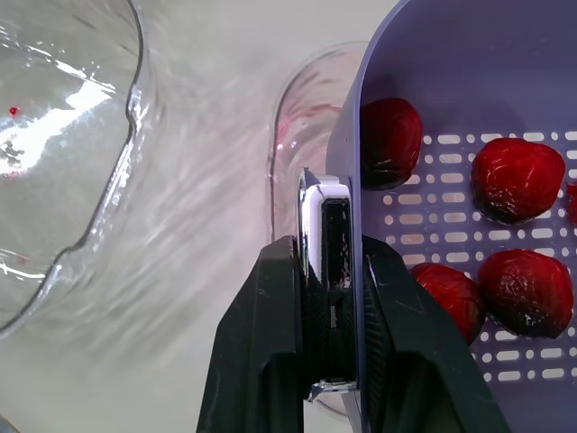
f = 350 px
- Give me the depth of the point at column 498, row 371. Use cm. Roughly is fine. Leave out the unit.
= 13
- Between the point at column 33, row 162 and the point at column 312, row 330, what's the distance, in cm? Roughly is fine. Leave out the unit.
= 19
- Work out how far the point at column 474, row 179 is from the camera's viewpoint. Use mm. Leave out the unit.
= 135
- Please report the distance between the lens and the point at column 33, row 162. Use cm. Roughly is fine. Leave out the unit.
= 19
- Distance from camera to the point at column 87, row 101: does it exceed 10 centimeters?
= Yes.
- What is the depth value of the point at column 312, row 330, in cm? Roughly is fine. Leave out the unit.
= 7
